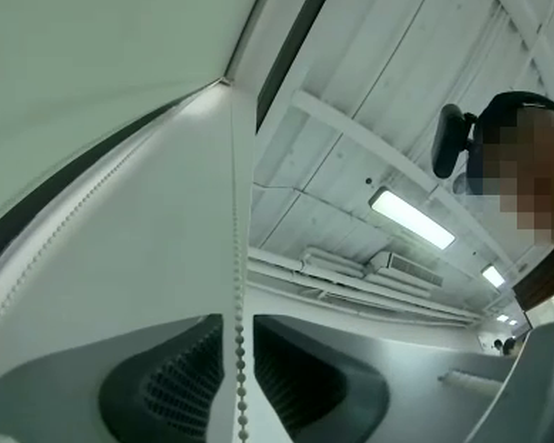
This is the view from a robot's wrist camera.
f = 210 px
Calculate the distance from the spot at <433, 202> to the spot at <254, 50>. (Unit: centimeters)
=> 174.3 cm.
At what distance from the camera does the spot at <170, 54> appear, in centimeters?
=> 27.3 cm.
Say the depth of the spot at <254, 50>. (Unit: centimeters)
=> 86.3 cm.
